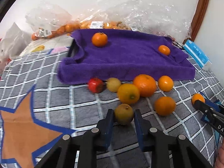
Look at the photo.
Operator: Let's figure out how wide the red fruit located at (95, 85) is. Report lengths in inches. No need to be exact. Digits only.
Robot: 1
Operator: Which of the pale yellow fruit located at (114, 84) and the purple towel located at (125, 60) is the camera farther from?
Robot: purple towel
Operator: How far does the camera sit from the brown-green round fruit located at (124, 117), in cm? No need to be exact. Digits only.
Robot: 11
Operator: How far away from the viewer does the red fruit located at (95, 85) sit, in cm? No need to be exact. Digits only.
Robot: 14
